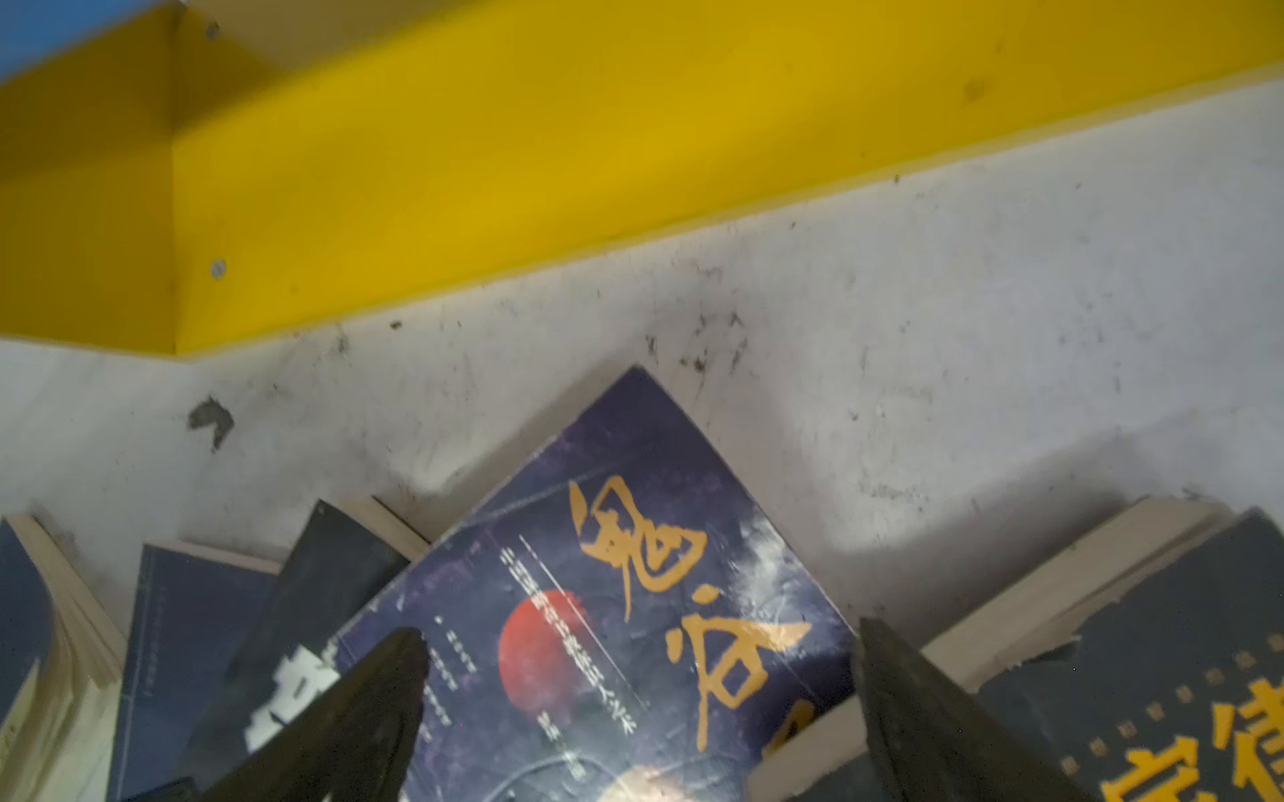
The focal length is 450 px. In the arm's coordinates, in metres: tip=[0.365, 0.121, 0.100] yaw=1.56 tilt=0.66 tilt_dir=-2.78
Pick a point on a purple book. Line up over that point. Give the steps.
Purple book: pixel (625, 555)
Where the gripper would land: (675, 576)
Offset right in the picture ≈ -0.016 m
Offset up in the picture ≈ 0.006 m
Picture right, in the arm's axes = (cos(yaw), sin(yaw)) = (cos(1.56), sin(1.56)) = (0.011, 1.000)
Picture up, in the arm's axes = (-sin(yaw), cos(yaw)) = (-1.000, 0.011)
Move = offset right * picture right + offset up * picture up = -0.016 * (0.011, 1.000) + 0.006 * (-1.000, 0.011) = (-0.006, -0.016) m
New position = tip + move = (0.365, 0.121) + (-0.006, -0.016) = (0.359, 0.105) m
Length of the move = sqrt((-0.006)^2 + (-0.016)^2) = 0.017 m
Lined up already (within 0.02 m)? 0.017 < 0.02, so yes
